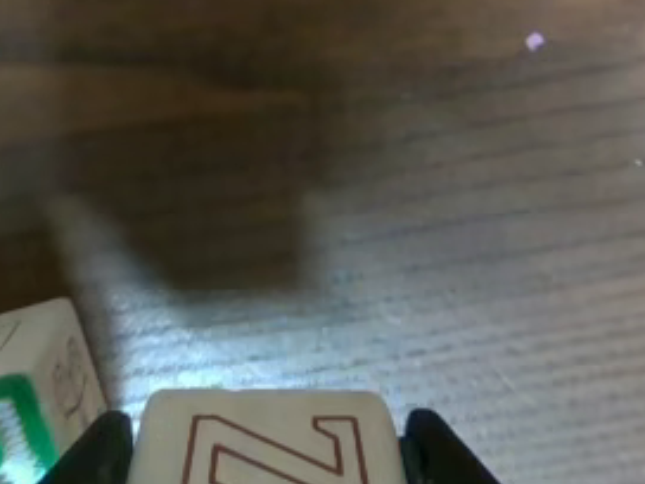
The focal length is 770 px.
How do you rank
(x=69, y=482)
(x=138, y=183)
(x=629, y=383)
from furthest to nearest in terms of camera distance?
(x=629, y=383), (x=138, y=183), (x=69, y=482)

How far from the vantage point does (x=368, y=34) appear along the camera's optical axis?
125mm

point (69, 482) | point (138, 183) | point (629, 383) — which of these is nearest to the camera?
point (69, 482)

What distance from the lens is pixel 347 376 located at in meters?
0.140

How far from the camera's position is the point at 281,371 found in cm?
13.8

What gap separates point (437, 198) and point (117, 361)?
6.2cm

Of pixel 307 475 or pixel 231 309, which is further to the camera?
pixel 231 309

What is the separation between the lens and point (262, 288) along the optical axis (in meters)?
0.133

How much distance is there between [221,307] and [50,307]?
0.094 ft

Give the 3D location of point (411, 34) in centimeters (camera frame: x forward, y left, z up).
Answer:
(12.6, -1.4, 3.4)

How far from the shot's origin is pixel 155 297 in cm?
13.1

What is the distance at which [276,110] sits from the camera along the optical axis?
12.6cm

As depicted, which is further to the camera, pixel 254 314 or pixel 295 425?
pixel 254 314

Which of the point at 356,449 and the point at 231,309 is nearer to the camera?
the point at 356,449

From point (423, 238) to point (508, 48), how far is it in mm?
35

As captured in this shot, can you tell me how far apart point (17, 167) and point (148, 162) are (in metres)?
0.021

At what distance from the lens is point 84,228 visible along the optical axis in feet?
0.415

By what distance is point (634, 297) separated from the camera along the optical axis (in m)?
0.144

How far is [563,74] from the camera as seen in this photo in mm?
132

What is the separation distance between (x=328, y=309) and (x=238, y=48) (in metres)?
0.047

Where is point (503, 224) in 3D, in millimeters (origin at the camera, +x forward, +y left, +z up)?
(137, -31, 3)

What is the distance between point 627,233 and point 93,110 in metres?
0.094

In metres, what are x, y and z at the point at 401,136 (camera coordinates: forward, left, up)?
(0.130, -0.013, 0.018)
